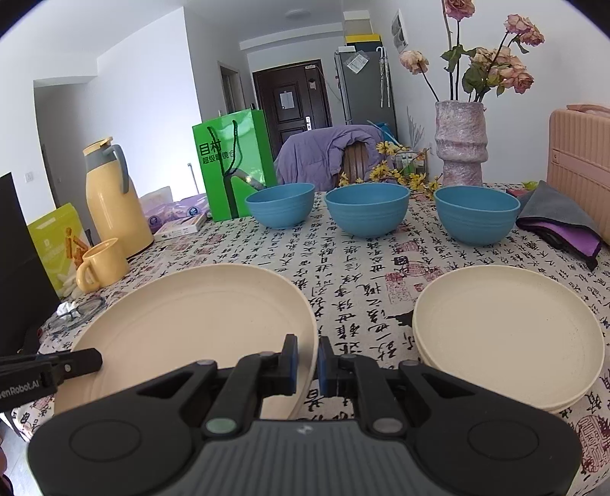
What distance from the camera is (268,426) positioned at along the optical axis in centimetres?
5.6

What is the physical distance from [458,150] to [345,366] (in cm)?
62.5

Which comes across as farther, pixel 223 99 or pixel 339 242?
pixel 223 99

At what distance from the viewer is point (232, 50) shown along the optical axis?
3106mm

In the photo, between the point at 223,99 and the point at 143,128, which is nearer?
the point at 143,128

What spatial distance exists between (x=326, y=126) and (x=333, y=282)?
4.630 m

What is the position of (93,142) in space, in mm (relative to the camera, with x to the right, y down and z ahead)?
(-2634, -1653, 2487)

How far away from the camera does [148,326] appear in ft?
0.640

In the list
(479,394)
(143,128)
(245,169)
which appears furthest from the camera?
(143,128)

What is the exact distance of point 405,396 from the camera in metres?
0.078

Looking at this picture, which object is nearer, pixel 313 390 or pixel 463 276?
pixel 313 390

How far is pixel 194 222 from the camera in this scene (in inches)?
26.64

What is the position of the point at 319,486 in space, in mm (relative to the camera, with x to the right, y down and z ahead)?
(2, 36, 39)

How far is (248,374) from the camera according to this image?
0.268ft

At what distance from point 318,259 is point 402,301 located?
16.1 cm

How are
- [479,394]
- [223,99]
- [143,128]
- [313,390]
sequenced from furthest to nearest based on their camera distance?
[223,99] → [143,128] → [313,390] → [479,394]

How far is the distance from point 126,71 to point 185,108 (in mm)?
1023

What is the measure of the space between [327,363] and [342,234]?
1.347 ft

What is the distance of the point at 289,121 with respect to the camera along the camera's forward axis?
4283 mm

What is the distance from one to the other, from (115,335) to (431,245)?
41.4 cm

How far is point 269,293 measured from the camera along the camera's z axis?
0.192m

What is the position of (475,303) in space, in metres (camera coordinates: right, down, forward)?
(0.169, 0.028, 0.245)

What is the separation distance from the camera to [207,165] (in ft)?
2.112
